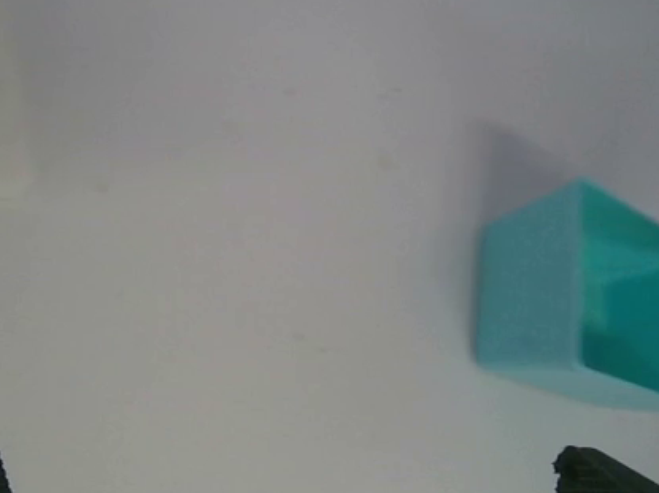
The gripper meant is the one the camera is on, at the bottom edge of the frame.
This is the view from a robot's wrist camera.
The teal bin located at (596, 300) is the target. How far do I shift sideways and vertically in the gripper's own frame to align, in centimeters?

right: 22.6 centimeters / down: 13.4 centimeters

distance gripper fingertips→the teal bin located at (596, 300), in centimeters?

40.6 centimeters

